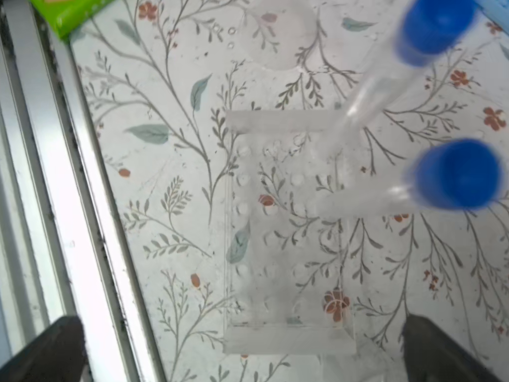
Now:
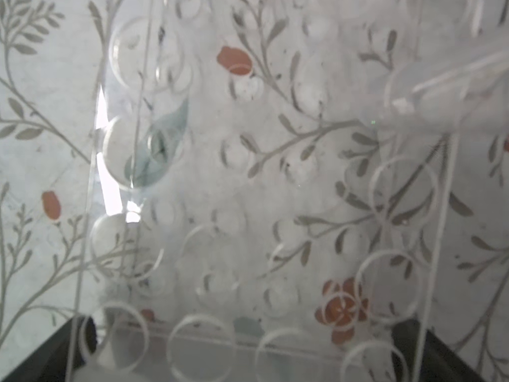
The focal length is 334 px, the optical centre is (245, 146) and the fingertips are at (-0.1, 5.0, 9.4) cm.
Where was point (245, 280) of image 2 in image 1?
[287, 299]
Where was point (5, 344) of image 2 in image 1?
[180, 356]
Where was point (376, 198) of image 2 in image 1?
[338, 248]
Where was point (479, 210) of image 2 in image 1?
[385, 244]
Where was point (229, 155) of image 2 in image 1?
[268, 241]
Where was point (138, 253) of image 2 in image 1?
[237, 295]
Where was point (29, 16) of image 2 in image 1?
[178, 198]
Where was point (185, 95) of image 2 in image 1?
[247, 219]
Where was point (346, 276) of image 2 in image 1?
[333, 287]
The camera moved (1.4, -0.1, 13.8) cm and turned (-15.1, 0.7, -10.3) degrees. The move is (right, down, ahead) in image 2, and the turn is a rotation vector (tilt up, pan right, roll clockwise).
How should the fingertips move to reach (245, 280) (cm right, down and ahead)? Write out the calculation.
Same point in image 1: (287, 299)
Lens distortion: small, but non-square pixels can throw off triangulation
Depth ≈ 10.4 cm
Right of the camera ≈ 0.0 cm
Down from the camera ≈ 3.9 cm
From the fingertips = (right, down, depth) − fingertips = (0.0, 3.9, 10.4) − (-0.1, 5.0, 9.4) = (0.1, -1.1, 1.0) cm
Would the fingertips close on that exact spot? maybe
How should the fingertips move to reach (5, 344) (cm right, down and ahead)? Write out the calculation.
Same point in image 1: (180, 356)
Lens distortion: small
Without the rotation = (180, 356) rotated by (15.1, -0.7, 10.3) degrees = (158, 236)
Parallax in x = 158 − 5 = 153 px
Pixels from centre = 158 − 245 = -87 px
Depth = (focal length × move right − pixels from centre × move ahead) ÷ parallax = (334 × 1.4 − (-87) × 13.8) ÷ 153 = (467.6 − (-1200.6)) ÷ 153 = 1668.2 ÷ 153 = 10.9 cm
Right of the camera ≈ -7.9 cm
Down from the camera ≈ 6.1 cm
From the fingertips = (right, down, depth) − fingertips = (-7.9, 6.1, 10.9) − (-0.1, 5.0, 9.4) = (-7.8, 1.1, 1.5) cm
Would the fingertips close on that exact spot? no
